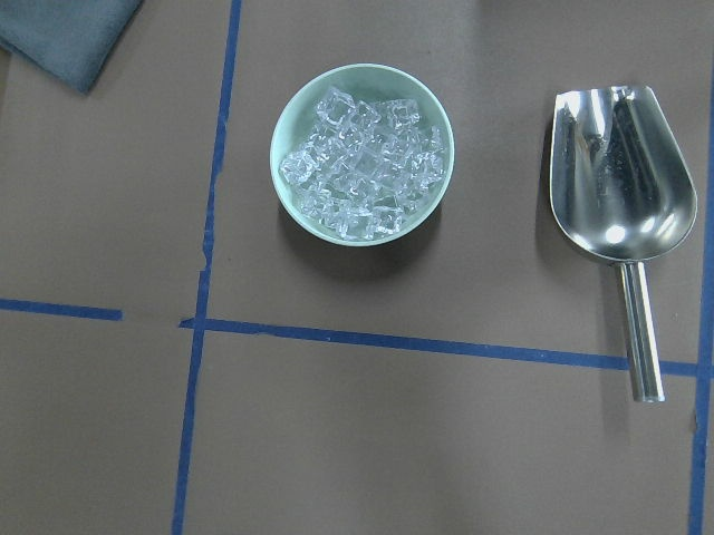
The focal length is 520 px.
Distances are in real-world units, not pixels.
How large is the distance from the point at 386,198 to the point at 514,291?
127 mm

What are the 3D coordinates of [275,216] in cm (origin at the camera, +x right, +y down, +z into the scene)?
(-7.1, -4.2, 44.1)

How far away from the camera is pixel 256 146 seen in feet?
1.466

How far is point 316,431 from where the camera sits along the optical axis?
423 mm

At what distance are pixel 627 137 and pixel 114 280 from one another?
17.23 inches

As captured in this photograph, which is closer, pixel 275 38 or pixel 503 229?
pixel 503 229

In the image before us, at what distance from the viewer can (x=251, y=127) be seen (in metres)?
0.449

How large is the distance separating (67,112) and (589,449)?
1.746 ft

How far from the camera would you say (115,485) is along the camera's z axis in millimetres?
442

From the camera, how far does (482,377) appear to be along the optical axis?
409mm

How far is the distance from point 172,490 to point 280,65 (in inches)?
14.82

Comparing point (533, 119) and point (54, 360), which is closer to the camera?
point (533, 119)

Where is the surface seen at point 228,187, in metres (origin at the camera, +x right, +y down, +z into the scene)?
(-0.113, -0.068, 0.448)

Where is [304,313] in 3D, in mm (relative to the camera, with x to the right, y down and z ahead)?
(-45, 40, 431)

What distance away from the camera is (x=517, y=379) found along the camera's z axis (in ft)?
1.331

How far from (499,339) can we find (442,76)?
222 mm

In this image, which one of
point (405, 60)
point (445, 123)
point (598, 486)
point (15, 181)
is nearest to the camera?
point (445, 123)

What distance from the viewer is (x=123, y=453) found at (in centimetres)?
44.3

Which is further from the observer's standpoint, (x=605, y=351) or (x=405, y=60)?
(x=405, y=60)

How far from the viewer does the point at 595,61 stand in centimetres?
41.4

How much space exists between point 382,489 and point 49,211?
15.01 inches

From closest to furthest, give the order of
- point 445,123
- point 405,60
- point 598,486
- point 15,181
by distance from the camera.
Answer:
1. point 445,123
2. point 598,486
3. point 405,60
4. point 15,181

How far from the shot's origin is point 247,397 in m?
0.433
